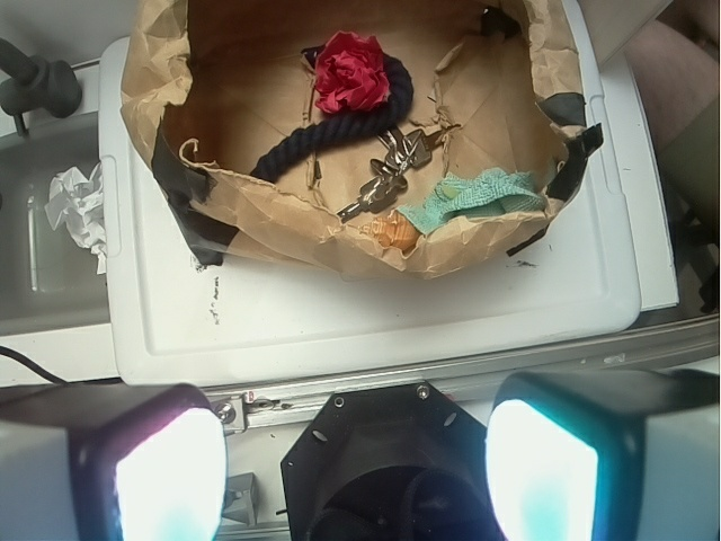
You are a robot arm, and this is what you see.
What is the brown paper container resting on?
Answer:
A white plastic lid or tray
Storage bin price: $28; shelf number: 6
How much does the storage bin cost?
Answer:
The storage bin costs $28.
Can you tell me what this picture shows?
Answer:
An open brown paper container with several small items inside sits on a white plastic surface, seen from above with two glowing gripper parts at the bottom.
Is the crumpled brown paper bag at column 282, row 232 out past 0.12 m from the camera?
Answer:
yes
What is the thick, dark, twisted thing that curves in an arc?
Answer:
A piece of rope
